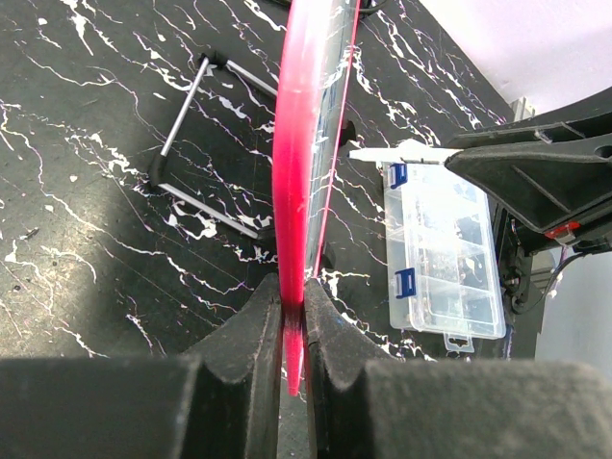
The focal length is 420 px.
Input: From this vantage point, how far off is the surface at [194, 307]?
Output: About 30.7 centimetres
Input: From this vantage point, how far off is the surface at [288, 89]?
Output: About 6.7 centimetres
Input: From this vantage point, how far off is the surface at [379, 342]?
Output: About 40.1 centimetres
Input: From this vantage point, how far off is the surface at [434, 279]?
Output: About 40.7 centimetres
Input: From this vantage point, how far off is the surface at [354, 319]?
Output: About 39.1 centimetres
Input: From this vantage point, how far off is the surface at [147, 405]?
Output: About 3.1 centimetres
